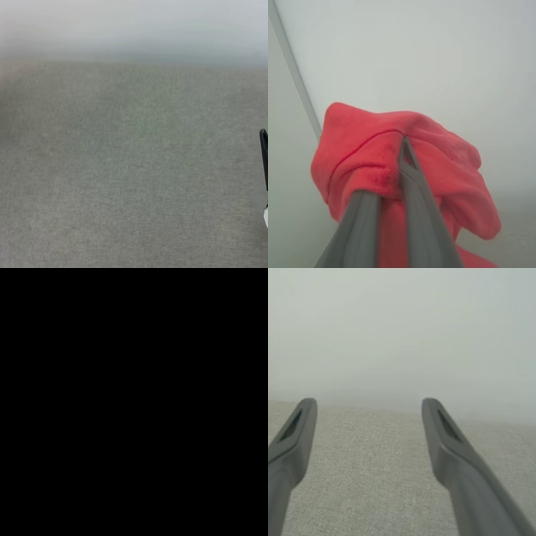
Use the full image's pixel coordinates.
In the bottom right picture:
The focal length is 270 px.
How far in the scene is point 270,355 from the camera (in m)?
0.622

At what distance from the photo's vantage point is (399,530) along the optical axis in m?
0.250

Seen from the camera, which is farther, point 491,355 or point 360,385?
point 360,385

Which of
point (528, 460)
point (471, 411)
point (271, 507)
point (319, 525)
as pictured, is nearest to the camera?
point (271, 507)

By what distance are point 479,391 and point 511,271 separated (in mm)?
232

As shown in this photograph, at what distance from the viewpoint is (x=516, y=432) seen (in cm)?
40.1

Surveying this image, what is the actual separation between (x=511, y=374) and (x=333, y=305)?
1.266 ft

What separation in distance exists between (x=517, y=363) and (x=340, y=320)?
36.6 centimetres

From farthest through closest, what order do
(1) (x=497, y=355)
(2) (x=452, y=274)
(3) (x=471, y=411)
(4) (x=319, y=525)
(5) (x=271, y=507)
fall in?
1. (3) (x=471, y=411)
2. (1) (x=497, y=355)
3. (2) (x=452, y=274)
4. (4) (x=319, y=525)
5. (5) (x=271, y=507)

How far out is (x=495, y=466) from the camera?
330 mm

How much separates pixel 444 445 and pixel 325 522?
0.706ft

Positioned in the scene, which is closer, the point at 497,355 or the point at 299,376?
the point at 497,355

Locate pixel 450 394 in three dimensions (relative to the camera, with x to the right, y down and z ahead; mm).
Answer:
(103, -17, 592)

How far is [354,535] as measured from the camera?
0.244 meters

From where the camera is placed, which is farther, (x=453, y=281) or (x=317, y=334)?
(x=317, y=334)

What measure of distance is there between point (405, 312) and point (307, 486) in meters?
0.374

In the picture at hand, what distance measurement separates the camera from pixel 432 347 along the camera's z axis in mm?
547

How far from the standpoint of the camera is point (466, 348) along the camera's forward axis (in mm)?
538

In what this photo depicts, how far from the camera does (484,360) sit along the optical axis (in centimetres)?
54.3

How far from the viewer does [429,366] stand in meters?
0.568

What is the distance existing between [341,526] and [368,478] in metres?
0.065

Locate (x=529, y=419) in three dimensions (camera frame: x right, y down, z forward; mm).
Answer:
(263, 35, 589)

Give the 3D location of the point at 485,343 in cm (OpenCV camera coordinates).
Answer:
(15.9, -11.3, 52.7)
